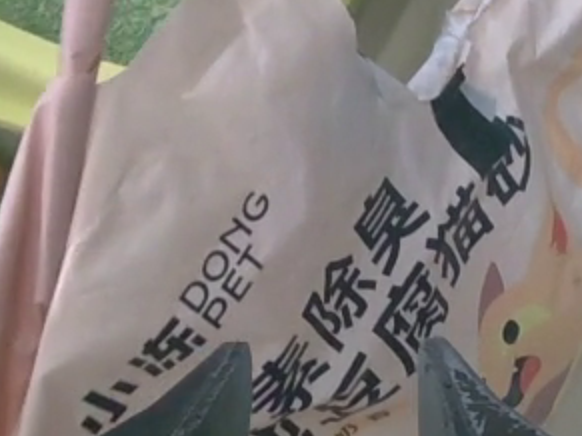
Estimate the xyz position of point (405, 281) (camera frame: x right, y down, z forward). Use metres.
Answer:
(0.035, 0.019, 0.232)

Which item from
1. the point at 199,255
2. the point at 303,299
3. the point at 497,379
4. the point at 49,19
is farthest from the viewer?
the point at 49,19

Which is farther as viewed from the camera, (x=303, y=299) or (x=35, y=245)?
(x=303, y=299)

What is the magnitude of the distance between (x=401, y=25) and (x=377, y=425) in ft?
0.998

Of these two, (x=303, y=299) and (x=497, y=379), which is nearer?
(x=303, y=299)

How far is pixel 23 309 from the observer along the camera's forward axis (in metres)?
0.168

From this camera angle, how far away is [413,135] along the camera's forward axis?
0.232 m

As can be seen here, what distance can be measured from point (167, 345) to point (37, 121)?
57 mm

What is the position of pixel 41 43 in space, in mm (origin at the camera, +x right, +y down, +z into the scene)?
(-123, -87, 402)

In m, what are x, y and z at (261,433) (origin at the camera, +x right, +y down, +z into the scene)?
(-0.008, 0.060, 0.218)

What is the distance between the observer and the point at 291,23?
0.188 meters

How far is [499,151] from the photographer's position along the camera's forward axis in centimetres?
25.2

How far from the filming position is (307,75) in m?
0.193

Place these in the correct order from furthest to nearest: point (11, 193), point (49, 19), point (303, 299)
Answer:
point (49, 19) > point (303, 299) > point (11, 193)

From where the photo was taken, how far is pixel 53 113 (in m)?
0.162

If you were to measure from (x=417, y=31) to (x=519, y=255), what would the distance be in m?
0.251

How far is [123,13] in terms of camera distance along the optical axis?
54.7cm

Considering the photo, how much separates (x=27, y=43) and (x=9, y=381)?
27.3 cm

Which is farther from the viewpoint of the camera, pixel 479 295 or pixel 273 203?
pixel 479 295

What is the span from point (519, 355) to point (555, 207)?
57 millimetres

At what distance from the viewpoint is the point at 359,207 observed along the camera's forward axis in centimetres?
21.7

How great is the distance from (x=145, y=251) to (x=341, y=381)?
3.07 inches

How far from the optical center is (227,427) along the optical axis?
122 mm
